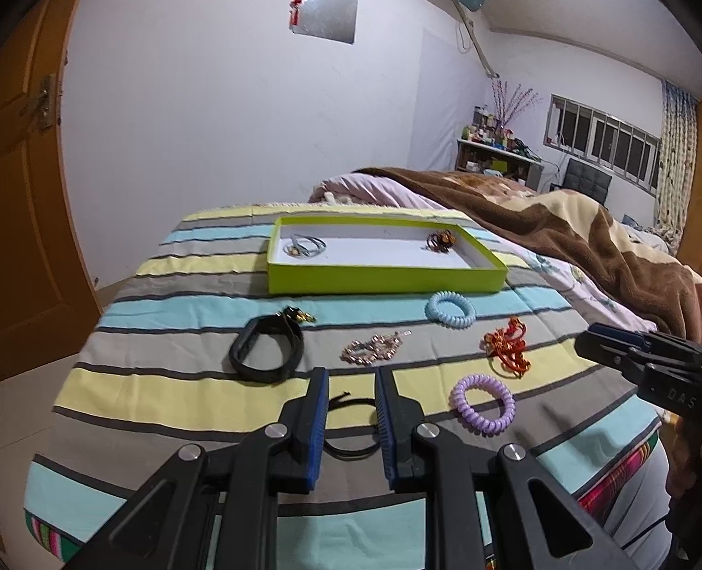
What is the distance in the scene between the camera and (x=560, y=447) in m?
0.15

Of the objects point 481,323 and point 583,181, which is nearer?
point 481,323

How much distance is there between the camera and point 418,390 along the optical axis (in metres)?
0.20

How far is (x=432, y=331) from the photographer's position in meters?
0.26

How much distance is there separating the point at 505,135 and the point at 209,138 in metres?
2.43

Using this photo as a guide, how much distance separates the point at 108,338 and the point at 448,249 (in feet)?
1.50

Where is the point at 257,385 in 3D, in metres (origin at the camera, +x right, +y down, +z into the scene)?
(-0.068, 0.072, 0.191)

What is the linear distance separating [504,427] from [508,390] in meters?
0.04

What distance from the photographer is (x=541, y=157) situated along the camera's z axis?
199.7 cm

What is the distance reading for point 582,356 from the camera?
14.8 cm

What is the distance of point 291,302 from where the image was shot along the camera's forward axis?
27.8 cm

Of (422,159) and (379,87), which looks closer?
(379,87)

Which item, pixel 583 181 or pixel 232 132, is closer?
pixel 232 132

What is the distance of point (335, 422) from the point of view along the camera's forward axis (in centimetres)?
17.2

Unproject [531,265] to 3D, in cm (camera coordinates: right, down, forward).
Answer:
(39.2, -4.8, 53.6)

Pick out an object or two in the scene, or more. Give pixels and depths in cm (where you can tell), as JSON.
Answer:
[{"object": "striped bedspread", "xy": [191, 316], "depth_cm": 24.3}, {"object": "green tray", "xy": [382, 274], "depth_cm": 28.8}, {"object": "black hair tie", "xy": [349, 423]}]

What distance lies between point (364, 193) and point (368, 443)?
2.351 feet

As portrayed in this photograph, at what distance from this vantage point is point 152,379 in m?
0.17
